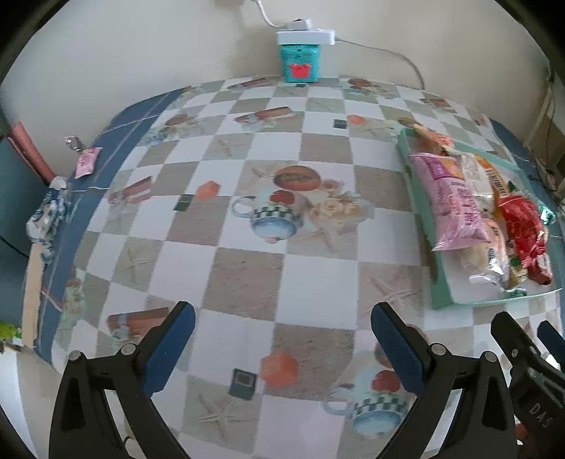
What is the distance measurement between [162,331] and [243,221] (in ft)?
0.506

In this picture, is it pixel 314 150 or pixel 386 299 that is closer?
pixel 386 299

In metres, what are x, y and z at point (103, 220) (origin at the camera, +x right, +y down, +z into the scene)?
(-0.269, -0.034, 0.245)

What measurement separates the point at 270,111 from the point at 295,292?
0.292m

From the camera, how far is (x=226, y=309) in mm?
178

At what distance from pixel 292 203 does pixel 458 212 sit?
16.0 cm

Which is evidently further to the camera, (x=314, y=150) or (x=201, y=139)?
(x=201, y=139)

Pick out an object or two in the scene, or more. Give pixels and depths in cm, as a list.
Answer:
- checkered printed tablecloth [247,268]: 19.4 cm
- full tray [441,300]: 14.4 cm

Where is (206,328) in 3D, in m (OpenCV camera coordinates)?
(-0.065, 0.075, 0.170)

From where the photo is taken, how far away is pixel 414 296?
0.166m

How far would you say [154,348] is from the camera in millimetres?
64

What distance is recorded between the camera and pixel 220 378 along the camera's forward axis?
14.9 centimetres

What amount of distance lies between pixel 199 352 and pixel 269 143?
0.857 feet

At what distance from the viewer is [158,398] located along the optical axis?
0.138m

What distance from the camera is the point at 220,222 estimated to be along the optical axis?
22.0 centimetres

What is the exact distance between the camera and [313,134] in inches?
10.80

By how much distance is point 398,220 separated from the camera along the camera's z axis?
20.3 cm
